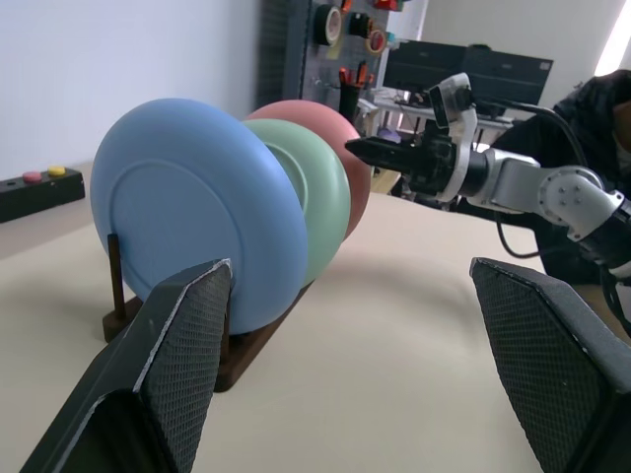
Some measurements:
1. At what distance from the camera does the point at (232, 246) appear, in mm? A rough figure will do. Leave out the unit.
251
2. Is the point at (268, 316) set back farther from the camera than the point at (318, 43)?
Nope.
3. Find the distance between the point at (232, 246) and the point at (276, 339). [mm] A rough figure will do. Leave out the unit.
138
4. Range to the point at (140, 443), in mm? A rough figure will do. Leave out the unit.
60
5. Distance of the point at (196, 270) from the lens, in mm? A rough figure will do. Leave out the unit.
91
